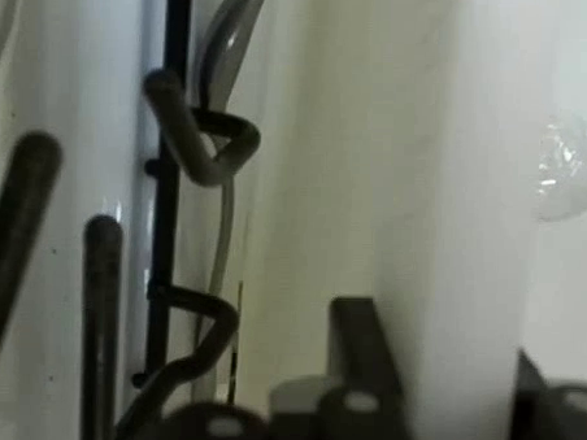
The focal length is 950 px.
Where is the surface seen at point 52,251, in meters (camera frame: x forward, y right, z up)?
(0.257, -0.066, -0.009)

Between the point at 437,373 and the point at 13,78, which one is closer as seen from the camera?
the point at 437,373

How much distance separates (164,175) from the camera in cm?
28.4

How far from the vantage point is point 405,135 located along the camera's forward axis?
0.151 m

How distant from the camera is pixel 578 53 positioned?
2.105 feet

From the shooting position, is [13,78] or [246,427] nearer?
[246,427]

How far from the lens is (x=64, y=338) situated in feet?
0.900

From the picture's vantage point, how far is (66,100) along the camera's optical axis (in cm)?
24.5

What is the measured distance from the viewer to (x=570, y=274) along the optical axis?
69.7cm

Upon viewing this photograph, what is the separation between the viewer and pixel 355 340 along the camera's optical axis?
14.9cm

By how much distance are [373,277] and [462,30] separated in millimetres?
48

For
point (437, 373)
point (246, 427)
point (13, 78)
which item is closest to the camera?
point (246, 427)

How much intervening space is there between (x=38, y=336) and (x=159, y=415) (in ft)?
0.131

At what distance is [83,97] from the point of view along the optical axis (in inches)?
10.00

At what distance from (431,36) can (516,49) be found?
0.013 metres

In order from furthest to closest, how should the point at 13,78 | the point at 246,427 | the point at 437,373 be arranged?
the point at 13,78 > the point at 437,373 > the point at 246,427

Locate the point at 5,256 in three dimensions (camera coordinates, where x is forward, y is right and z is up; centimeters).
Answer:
(12.7, -3.9, -0.5)

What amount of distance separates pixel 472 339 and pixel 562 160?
37.5 cm

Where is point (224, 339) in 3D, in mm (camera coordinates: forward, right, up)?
(288, -21, -37)

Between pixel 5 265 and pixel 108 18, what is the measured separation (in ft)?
0.471

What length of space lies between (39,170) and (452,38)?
6.0 cm

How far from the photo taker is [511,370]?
13.6cm
